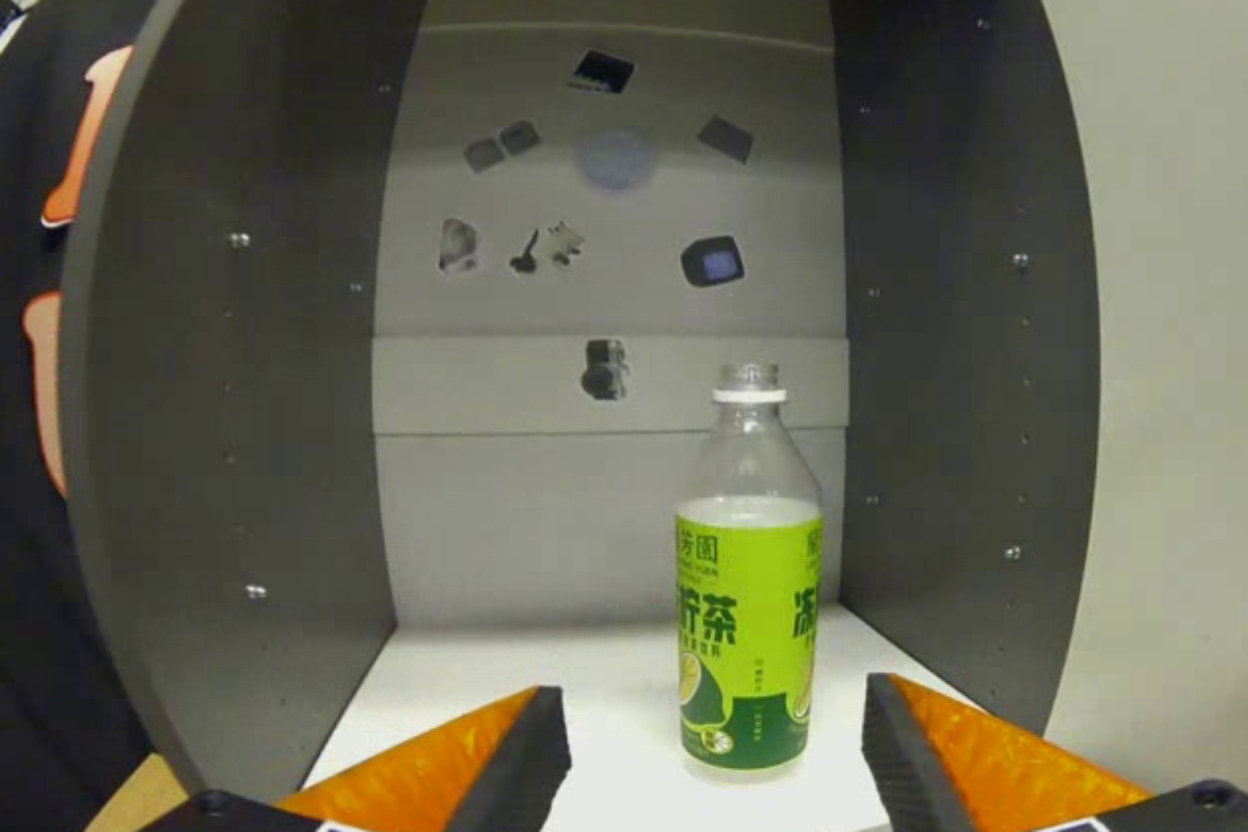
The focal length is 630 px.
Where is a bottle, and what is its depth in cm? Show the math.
Location: (747, 518)
Opposite edges: (677, 567), (819, 567)
Size in the image = 819 − 677 = 142 px
Physical size ≈ 5.8 cm
Depth = focal length × physical size / size in the image = 630 × 5.8 / 142 = 25.7 cm
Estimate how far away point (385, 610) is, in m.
0.39
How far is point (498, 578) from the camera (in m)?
0.43
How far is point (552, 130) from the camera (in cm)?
43.6
